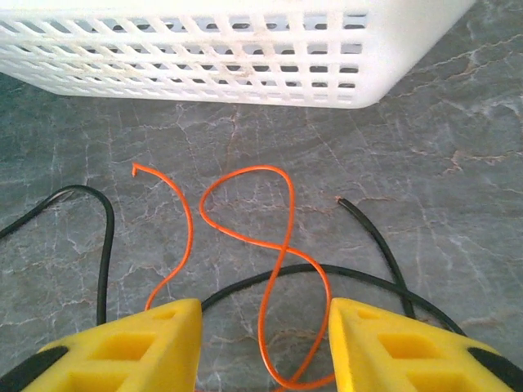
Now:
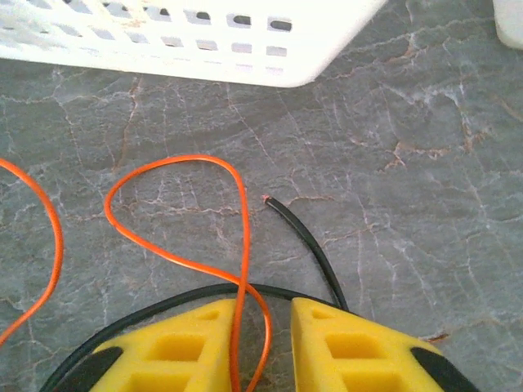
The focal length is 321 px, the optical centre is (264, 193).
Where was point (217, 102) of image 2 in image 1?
[298, 122]
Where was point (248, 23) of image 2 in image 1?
[325, 70]
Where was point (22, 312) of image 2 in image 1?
[163, 277]
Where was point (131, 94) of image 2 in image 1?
[232, 118]
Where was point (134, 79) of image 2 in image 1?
[234, 107]
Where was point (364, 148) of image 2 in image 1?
[424, 156]
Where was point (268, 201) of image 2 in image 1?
[340, 201]
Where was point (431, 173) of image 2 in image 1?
[488, 177]
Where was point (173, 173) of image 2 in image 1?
[264, 179]
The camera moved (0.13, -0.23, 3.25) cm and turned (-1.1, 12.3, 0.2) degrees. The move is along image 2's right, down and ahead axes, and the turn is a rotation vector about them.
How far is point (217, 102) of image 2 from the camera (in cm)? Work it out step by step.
In image 1: (298, 122)
Lens distortion: small
With the camera's turn undone = (298, 122) rotated by (1.1, -12.3, -0.2) degrees = (229, 115)
Shift in y = 115 - 102 = 13 px
Pixels from centre = 115 - 193 = -78 px
Depth = (focal length * move down - pixels from centre * move ahead) / shift = (321 * (-0.23) - (-78) * 3.25) / 13 = (-73.83 - (-253.5)) / 13 = 179.67 / 13 = 13.8 cm
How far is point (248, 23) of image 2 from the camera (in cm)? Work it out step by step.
In image 1: (325, 70)
Lens distortion: small
With the camera's turn undone = (325, 70) rotated by (1.1, -12.3, -0.2) degrees = (255, 65)
Shift in y = 65 - 23 = 42 px
Pixels from centre = 65 - 193 = -128 px
Depth = (focal length * move down - pixels from centre * move ahead) / shift = (321 * (-0.23) - (-128) * 3.25) / 42 = (-73.83 - (-416)) / 42 = 342.17 / 42 = 8.1 cm
